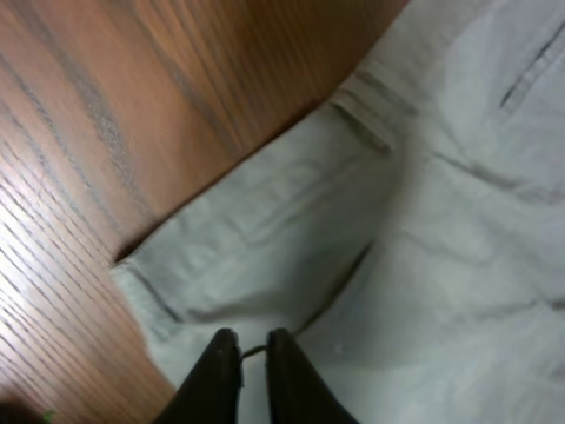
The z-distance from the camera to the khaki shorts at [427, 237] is 30.3 centimeters.
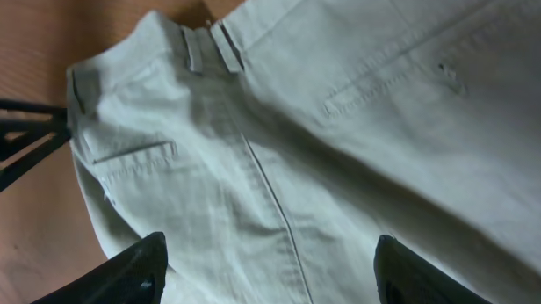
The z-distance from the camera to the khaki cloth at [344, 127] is 19.4 centimeters.
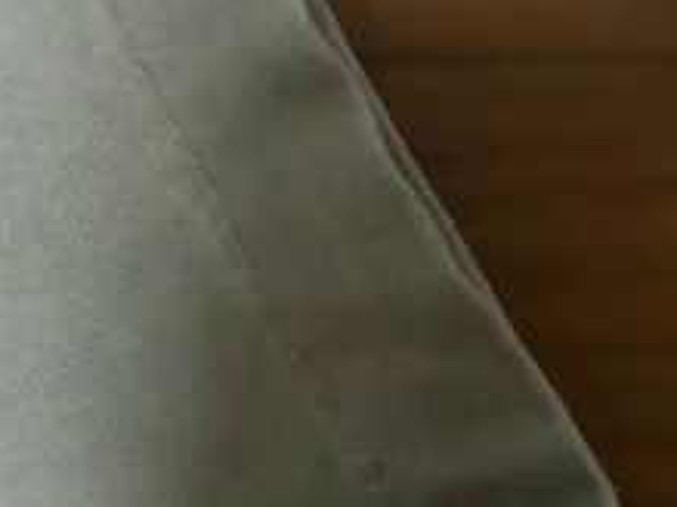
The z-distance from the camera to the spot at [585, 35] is 9.2 centimeters.
